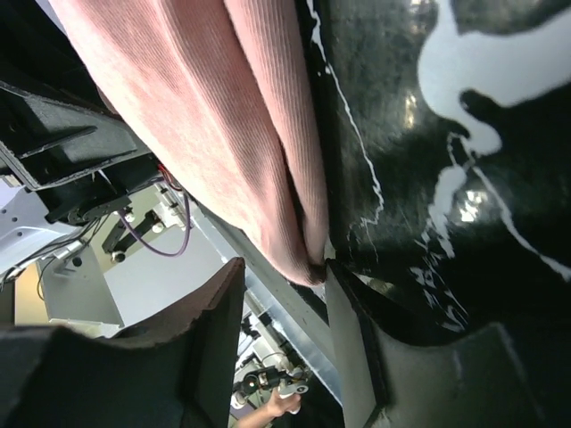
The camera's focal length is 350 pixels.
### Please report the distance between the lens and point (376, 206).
9.0 centimeters.

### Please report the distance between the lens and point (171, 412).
6.1 centimeters.

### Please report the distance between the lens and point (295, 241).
11.8 centimeters.

